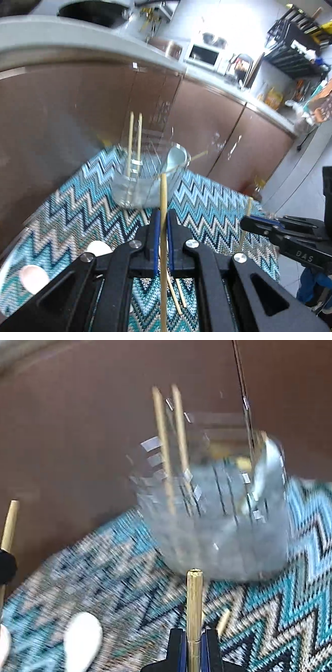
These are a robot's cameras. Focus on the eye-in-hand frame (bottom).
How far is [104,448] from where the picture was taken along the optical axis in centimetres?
43.2

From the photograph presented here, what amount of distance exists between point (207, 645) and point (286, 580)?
0.755 feet

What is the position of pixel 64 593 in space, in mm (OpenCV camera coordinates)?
(-132, 108, 375)

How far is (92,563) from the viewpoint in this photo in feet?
1.330

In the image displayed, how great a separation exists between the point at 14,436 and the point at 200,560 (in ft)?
0.912

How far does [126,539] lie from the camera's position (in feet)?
1.381

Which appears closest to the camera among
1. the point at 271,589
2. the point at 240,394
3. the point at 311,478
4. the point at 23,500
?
the point at 271,589

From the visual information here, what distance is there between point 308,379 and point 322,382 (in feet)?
0.153

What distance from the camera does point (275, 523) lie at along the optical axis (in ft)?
0.888

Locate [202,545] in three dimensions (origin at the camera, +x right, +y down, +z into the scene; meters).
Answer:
(0.035, 0.038, 0.300)

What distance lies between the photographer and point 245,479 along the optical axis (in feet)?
0.810

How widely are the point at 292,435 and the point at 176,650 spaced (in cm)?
58.8

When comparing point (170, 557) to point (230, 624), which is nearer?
point (230, 624)

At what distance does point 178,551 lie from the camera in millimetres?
320

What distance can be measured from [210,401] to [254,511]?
0.280 meters

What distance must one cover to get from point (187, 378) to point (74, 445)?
0.621 ft

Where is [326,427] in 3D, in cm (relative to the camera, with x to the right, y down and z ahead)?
(35.5, -19.2, 62.9)

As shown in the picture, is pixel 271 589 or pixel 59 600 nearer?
pixel 271 589

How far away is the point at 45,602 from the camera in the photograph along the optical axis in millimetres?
369

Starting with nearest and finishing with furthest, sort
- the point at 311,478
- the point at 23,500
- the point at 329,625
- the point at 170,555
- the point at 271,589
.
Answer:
the point at 329,625
the point at 271,589
the point at 170,555
the point at 23,500
the point at 311,478

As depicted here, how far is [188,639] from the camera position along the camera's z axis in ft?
0.363

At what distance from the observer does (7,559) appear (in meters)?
0.159

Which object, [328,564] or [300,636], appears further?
[328,564]
